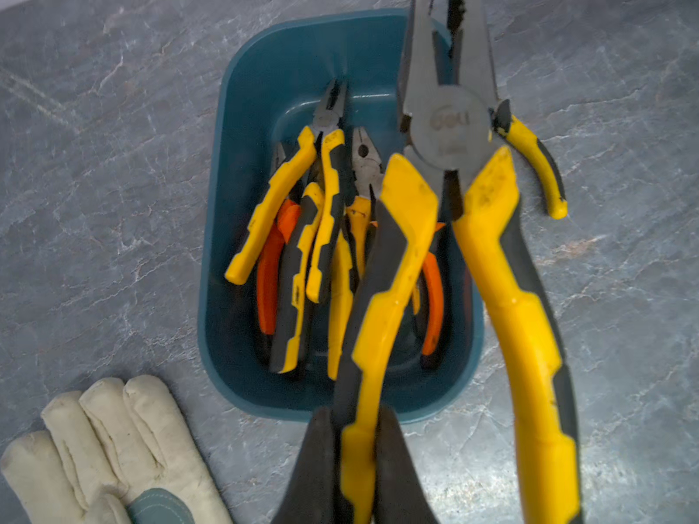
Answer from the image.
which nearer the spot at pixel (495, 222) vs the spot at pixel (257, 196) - The spot at pixel (495, 222)
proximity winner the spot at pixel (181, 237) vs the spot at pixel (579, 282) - The spot at pixel (579, 282)
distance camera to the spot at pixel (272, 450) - 22.3 cm
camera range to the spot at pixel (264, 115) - 24.7 cm
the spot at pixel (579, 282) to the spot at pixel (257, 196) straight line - 25.0 cm
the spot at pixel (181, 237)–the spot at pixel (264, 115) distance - 12.5 cm
